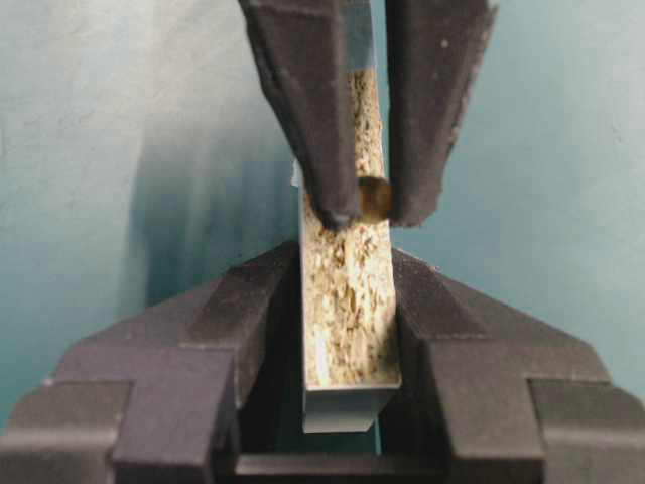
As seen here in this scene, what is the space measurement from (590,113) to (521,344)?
0.129 meters

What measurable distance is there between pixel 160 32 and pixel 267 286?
114 mm

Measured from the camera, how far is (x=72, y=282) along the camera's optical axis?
165 millimetres

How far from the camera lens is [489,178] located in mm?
183

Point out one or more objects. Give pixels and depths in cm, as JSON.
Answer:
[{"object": "rod", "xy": [375, 198], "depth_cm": 12.8}, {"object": "wooden board", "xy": [348, 301], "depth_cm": 11.1}]

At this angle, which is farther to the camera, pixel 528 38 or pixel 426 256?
pixel 528 38

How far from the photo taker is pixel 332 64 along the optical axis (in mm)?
95

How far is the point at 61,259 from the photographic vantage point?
168 mm

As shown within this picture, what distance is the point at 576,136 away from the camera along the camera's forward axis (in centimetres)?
19.0

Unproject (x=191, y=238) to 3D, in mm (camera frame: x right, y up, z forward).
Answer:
(-32, 0, 172)

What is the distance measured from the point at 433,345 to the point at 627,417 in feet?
0.087

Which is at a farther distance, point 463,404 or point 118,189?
point 118,189

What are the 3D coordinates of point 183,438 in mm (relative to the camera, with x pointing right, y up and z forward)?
(-15, -23, 74)

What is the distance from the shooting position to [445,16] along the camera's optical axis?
8.8 centimetres

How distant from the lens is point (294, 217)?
17.6 centimetres

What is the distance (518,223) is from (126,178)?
11.0cm

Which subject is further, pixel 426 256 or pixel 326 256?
pixel 426 256

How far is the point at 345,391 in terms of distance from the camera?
0.107 m
